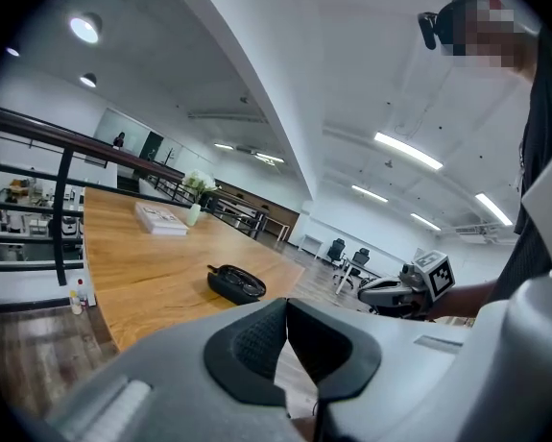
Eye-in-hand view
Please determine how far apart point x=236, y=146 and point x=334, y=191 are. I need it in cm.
I'd say 430.4 centimeters.

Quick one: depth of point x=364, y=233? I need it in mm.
Looks like 4797 millimeters.

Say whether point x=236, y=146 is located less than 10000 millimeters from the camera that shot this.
Yes.

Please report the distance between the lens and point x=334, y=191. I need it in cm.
Close to 526.7 centimeters.

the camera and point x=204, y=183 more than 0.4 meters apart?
Yes.

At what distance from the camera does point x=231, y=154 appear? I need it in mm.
Approximately 5754 millimeters.

